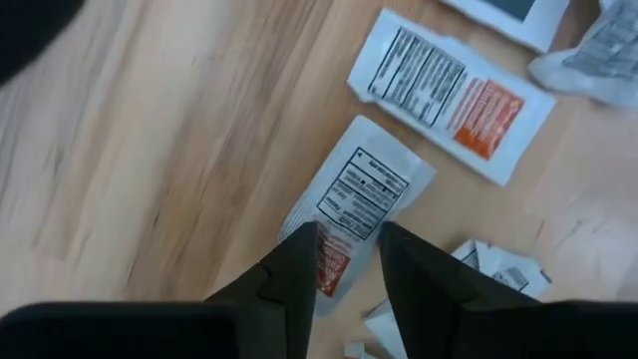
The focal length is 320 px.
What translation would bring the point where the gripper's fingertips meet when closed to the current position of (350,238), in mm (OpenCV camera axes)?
(-1, -2, -11)

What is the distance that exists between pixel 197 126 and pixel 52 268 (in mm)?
65

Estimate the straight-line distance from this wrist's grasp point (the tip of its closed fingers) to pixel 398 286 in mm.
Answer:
26

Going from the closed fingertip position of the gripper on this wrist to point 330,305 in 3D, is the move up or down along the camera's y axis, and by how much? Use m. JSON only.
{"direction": "down", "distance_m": 0.021}

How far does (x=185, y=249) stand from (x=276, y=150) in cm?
4.2

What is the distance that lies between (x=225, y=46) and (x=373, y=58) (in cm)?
4.1

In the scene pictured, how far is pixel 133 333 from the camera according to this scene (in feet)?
0.116

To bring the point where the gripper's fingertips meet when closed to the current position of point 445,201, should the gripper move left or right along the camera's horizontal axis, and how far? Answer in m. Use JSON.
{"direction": "right", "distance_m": 0.028}

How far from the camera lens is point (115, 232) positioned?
0.320 feet

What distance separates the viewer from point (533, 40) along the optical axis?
0.089m

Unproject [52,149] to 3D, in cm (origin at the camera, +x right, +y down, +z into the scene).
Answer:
(-7.7, -1.0, 9.2)

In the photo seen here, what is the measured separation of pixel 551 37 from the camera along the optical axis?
8.9 cm

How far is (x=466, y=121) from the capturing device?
9.3 cm

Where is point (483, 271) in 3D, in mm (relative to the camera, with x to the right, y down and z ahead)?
(52, 29, 103)

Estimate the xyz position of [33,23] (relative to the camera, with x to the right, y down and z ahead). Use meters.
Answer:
(-0.077, -0.042, 0.085)

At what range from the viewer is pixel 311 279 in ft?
0.284

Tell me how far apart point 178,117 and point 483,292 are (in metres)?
0.087

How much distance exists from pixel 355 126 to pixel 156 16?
0.202 feet

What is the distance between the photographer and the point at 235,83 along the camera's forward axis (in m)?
0.090

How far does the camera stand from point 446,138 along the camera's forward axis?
3.71 inches

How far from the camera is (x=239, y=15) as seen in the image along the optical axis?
8.7 centimetres

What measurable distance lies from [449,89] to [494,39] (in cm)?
1.8
